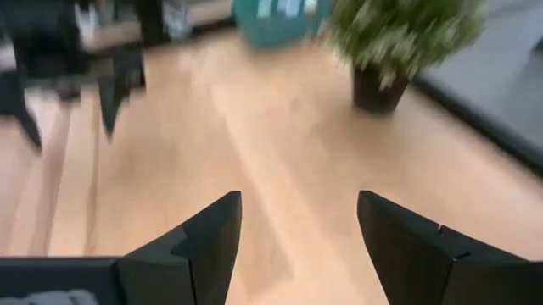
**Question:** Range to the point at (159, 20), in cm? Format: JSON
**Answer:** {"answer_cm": 58.1}

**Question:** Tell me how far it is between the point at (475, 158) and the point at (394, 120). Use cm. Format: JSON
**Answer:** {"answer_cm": 10.9}

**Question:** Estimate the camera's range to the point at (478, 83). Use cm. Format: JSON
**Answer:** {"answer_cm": 43.2}

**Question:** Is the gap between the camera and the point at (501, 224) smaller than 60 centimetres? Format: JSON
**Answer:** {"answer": true}

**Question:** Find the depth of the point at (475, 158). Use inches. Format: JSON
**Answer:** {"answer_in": 13.2}

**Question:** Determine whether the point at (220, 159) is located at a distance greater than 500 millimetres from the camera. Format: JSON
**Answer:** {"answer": false}

